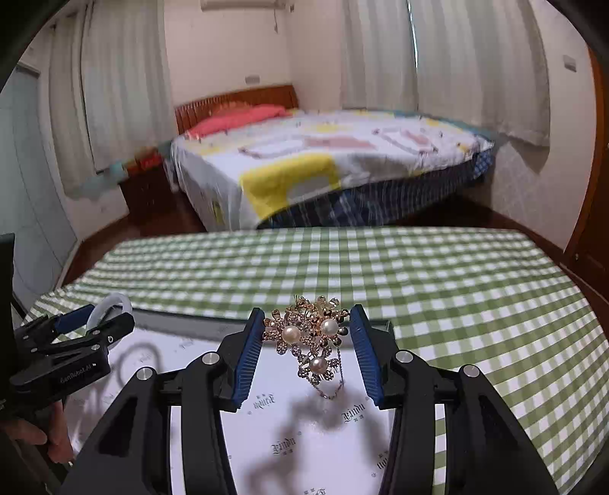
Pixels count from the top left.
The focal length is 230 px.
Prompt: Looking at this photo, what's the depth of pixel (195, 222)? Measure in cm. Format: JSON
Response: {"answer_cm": 159.1}

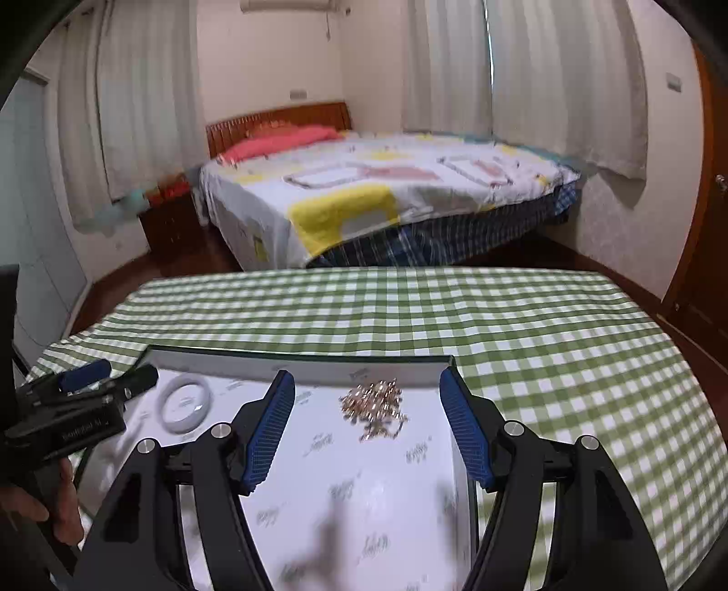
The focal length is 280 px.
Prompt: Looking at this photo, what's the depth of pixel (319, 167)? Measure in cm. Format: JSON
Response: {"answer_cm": 76.2}

